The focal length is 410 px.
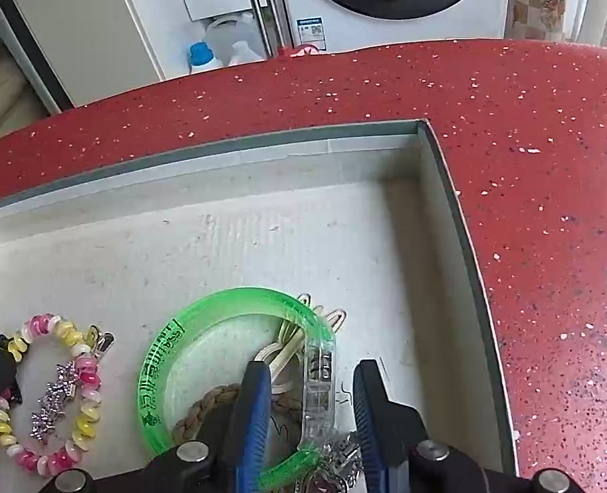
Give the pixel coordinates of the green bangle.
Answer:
(214, 310)

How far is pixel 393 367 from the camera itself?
0.142 m

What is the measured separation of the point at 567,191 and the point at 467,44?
0.150 m

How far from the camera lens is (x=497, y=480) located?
2.65 inches

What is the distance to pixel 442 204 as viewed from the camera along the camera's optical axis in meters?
0.148

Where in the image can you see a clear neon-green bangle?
(214, 350)

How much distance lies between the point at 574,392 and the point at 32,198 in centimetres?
28.2

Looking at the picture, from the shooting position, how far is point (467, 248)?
128 millimetres

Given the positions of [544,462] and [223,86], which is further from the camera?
[223,86]

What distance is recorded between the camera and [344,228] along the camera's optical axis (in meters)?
0.181

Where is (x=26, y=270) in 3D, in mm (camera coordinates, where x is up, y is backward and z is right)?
(-12, -206, -167)

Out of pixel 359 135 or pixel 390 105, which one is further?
pixel 390 105

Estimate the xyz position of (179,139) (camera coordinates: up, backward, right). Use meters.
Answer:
(0.069, -0.248, -0.079)

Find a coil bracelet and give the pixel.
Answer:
[71, 393]

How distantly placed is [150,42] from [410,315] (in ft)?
2.792

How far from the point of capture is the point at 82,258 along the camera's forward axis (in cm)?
20.1

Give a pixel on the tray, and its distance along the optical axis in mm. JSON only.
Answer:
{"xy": [386, 283], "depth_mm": 162}

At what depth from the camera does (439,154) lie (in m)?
0.153

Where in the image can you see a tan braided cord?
(204, 406)

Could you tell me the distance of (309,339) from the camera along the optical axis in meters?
0.134

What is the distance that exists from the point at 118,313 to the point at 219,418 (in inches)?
4.23

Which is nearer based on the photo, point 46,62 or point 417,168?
point 417,168
